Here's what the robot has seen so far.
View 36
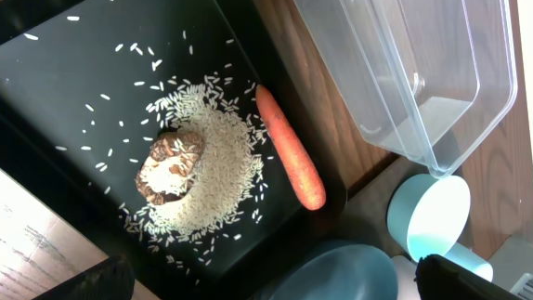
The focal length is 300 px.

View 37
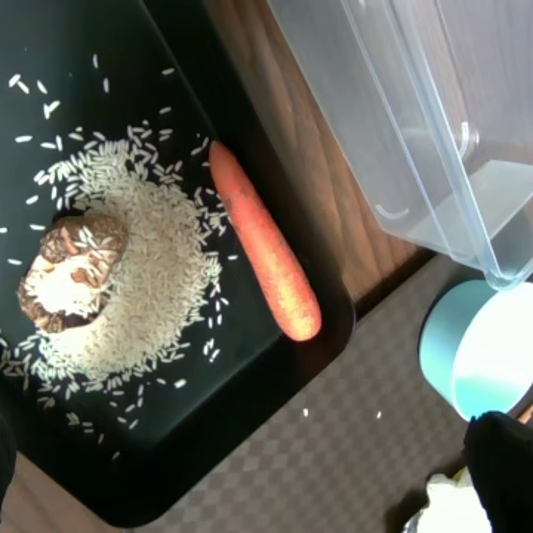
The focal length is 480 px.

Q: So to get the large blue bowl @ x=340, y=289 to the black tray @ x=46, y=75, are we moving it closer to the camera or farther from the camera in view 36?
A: closer
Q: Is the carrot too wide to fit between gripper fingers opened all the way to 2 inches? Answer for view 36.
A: no
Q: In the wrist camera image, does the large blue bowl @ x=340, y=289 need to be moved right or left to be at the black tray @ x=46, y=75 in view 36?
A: left
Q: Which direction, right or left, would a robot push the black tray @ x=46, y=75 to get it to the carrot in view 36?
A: right
